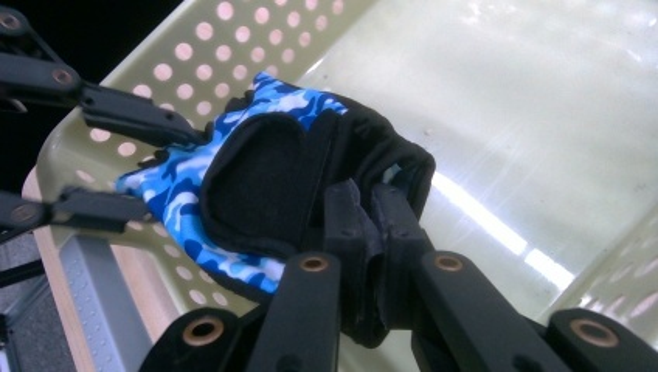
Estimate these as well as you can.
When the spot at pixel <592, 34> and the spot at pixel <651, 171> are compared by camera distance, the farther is the spot at pixel <592, 34>.
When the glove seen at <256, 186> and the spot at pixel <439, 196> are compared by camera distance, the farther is the spot at pixel <439, 196>.
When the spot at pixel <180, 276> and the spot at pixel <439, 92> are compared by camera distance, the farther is the spot at pixel <439, 92>.
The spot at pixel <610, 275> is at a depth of 135mm.
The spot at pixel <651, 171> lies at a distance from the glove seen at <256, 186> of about 165mm.
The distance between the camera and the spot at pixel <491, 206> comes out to 161mm.
